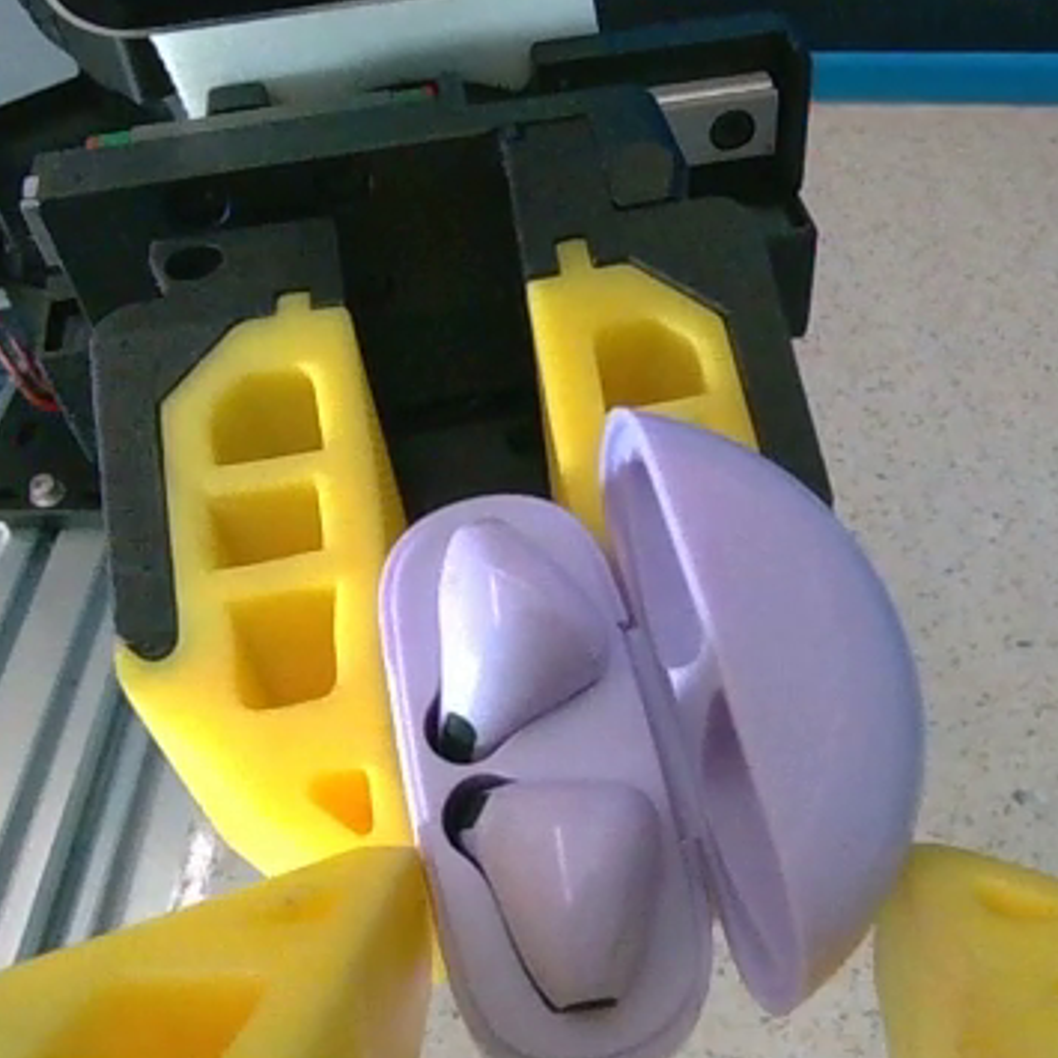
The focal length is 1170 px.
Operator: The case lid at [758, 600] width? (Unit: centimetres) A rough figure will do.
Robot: 2 cm.
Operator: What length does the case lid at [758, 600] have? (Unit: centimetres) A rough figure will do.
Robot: 4 cm.
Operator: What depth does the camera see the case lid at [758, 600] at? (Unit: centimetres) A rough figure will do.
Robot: 8 cm.
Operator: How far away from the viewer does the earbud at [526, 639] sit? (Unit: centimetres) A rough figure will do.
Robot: 9 cm.
